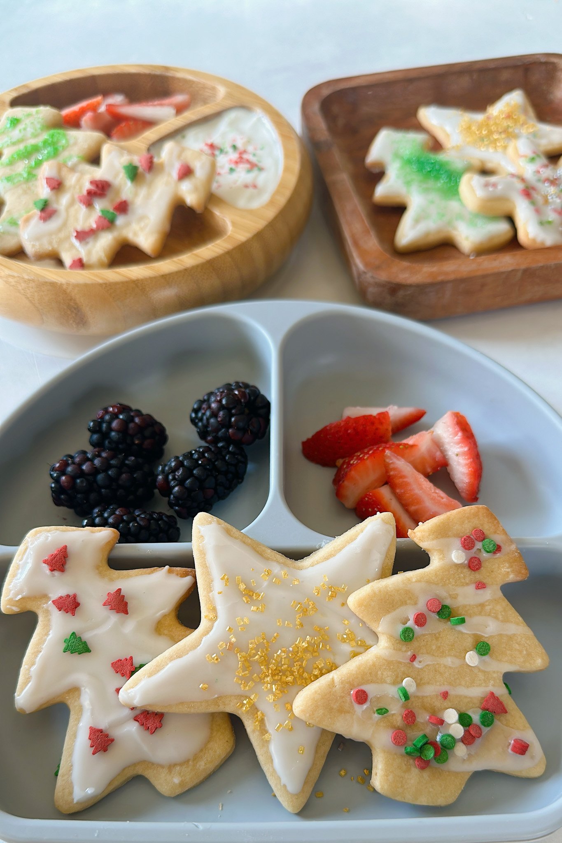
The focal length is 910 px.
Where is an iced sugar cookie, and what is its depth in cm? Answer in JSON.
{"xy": [269, 641], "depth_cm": 25.8}
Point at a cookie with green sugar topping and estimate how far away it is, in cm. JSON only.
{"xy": [429, 196], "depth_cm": 37.4}
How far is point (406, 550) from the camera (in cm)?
28.1
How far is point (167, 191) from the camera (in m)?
0.357
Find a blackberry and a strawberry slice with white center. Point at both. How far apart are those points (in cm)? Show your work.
Blackberry: pixel (100, 480), depth ≈ 29.7 cm
Strawberry slice with white center: pixel (374, 469), depth ≈ 30.4 cm
Gap across the image ≈ 9.0 cm
Depth gap = 30.4 - 29.7 = 0.7 cm
Total distance = sqrt(gap across the image^2 + depth gap^2) = sqrt(9.0^2 + 0.7^2) = 9.0 cm
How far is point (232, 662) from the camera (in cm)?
25.7
